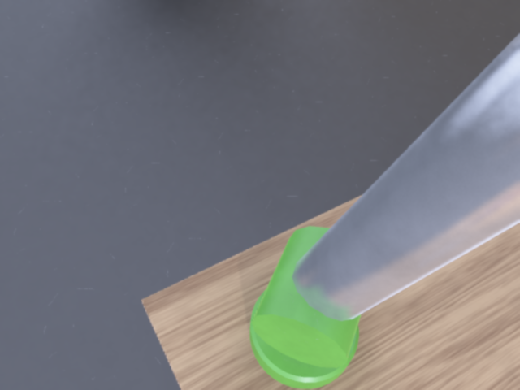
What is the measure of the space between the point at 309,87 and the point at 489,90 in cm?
195.6

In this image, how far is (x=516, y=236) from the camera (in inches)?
25.78

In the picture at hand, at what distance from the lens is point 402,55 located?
2.297 metres

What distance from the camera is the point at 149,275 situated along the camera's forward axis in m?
1.483

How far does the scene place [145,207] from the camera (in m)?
1.647

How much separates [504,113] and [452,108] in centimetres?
3.9

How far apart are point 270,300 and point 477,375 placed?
0.293 m

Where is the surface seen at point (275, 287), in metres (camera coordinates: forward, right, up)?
(0.432, 0.014, -0.089)

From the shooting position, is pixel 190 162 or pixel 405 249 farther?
pixel 190 162

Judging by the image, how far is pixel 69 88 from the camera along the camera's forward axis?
201.7 cm

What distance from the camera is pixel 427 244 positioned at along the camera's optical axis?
272 mm

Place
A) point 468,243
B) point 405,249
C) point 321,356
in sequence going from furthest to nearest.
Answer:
point 321,356 > point 405,249 > point 468,243

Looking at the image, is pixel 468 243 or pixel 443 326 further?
pixel 443 326

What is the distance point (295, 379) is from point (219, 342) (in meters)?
0.104

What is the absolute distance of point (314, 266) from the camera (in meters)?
0.380

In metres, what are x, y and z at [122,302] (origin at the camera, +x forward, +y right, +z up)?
(1.422, -0.436, -0.341)

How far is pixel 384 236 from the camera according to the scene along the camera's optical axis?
0.958ft

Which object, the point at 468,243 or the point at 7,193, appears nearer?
the point at 468,243

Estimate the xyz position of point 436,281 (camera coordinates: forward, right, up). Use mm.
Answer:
(603, 237, -116)

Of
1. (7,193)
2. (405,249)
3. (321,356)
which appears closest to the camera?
(405,249)

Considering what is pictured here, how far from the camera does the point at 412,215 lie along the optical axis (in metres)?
0.266

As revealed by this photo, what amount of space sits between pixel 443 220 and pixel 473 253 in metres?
0.434

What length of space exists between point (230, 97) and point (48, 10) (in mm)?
1172
